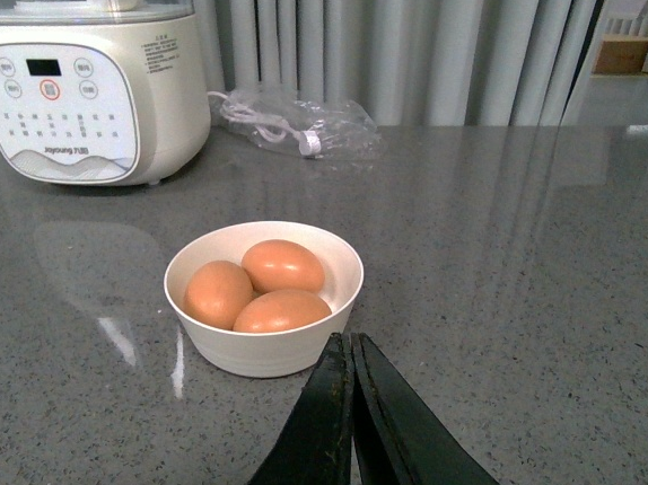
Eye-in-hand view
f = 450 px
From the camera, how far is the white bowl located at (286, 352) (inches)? approx. 9.3 inches
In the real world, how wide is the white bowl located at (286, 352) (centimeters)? approx. 11.0 centimeters
